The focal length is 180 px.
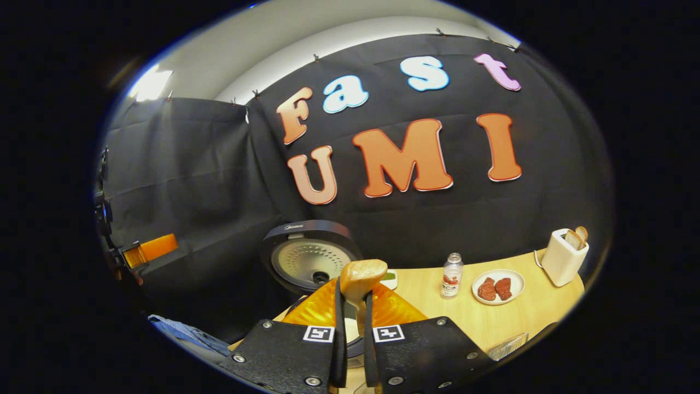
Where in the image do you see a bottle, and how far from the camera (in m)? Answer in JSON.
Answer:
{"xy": [451, 283], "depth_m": 0.424}

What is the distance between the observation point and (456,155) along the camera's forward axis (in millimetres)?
563

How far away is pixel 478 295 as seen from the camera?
375 millimetres

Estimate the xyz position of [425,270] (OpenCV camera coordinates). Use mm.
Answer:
(327, 347, 668)

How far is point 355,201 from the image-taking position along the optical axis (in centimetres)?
80.5

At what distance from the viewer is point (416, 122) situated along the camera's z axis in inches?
23.36

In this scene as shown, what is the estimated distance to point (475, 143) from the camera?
515 mm

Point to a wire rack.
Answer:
[508, 345]

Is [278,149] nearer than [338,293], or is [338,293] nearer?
[338,293]

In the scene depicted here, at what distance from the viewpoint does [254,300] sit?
2.339 ft

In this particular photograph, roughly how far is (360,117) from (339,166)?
0.27m

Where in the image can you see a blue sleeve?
(186, 334)

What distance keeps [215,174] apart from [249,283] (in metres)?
0.70

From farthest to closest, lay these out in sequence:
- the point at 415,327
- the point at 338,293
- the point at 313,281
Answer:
the point at 313,281
the point at 338,293
the point at 415,327

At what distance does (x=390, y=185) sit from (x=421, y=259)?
419mm

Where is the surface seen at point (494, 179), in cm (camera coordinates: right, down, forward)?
(56.2, -9.4, 51.2)

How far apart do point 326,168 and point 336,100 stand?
1.286ft

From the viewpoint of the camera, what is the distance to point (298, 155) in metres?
0.88

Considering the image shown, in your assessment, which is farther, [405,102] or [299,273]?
[405,102]

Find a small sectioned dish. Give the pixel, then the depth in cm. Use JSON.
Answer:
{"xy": [389, 279], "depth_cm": 65.6}

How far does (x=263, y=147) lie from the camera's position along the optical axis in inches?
38.88
